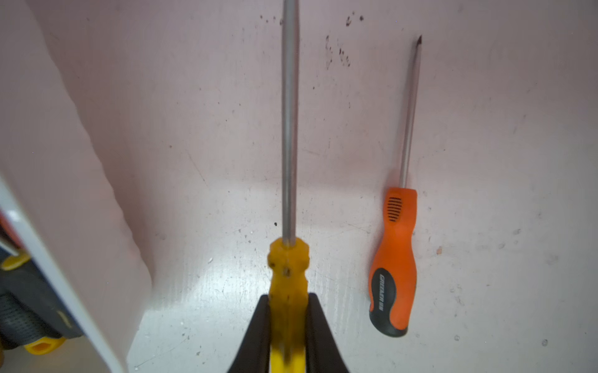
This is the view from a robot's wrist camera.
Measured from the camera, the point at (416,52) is 6.0 inches away.
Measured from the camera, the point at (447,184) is 6.5 inches away.
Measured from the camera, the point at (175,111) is 6.1 inches away.
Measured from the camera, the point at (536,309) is 7.0 inches away.
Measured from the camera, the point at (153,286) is 6.7 inches away.
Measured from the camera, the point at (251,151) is 6.2 inches away.
